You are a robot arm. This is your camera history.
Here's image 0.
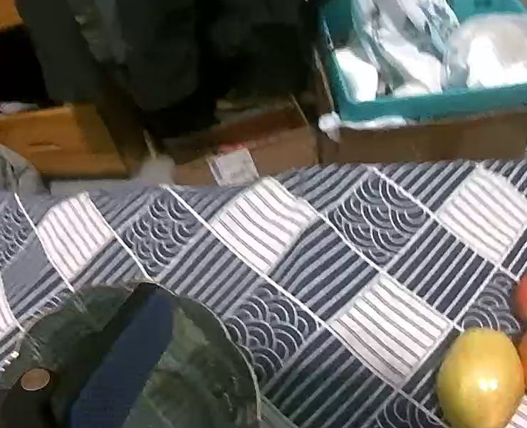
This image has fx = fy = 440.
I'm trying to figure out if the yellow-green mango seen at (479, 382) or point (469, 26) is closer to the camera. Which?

yellow-green mango seen at (479, 382)

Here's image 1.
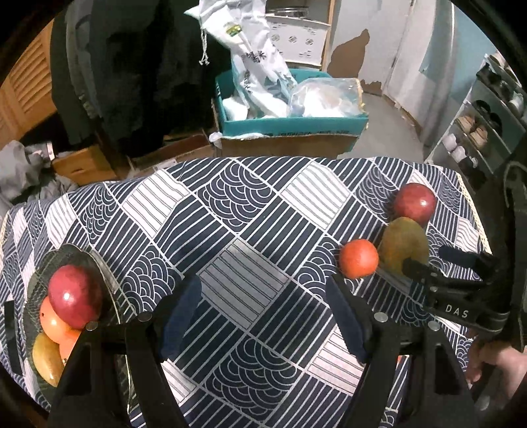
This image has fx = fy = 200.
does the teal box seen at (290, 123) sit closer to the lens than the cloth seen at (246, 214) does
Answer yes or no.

No.

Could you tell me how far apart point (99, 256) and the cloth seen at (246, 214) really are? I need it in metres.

0.207

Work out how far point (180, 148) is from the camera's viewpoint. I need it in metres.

0.607

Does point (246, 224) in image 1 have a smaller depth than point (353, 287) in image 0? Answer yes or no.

Yes.

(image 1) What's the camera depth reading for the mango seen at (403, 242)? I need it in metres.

0.183

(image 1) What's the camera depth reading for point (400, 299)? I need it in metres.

0.205

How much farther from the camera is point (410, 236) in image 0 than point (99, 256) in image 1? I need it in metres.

0.172

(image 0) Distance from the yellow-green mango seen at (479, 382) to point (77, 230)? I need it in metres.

0.389

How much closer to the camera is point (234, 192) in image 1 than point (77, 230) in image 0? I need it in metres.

0.187

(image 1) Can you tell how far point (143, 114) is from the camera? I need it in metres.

0.396

